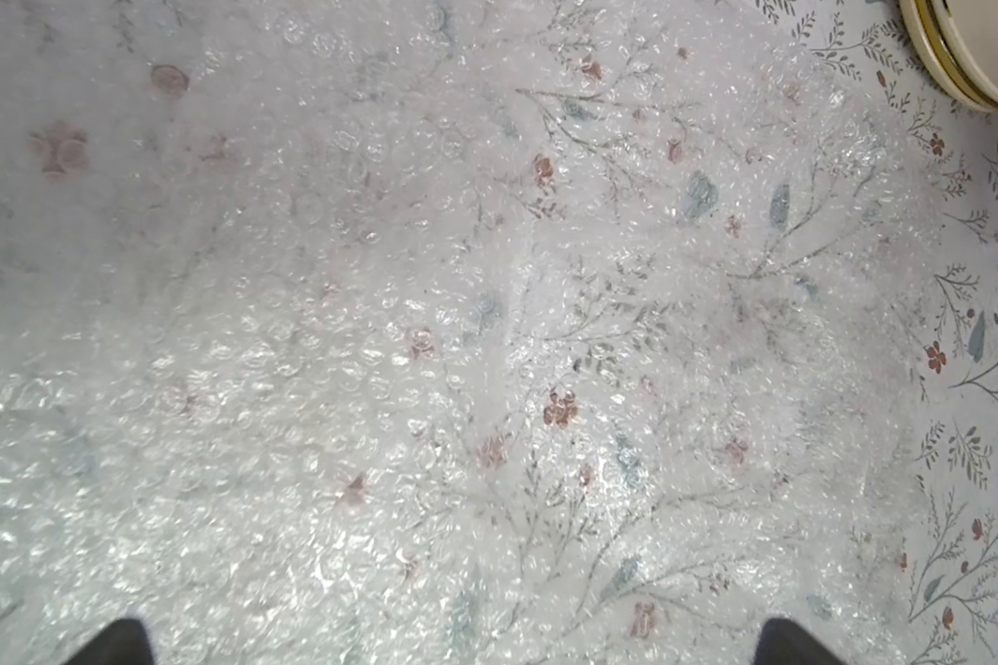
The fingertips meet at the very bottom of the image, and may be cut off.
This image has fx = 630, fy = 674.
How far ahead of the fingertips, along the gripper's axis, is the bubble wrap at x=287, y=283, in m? roughly 0.127 m
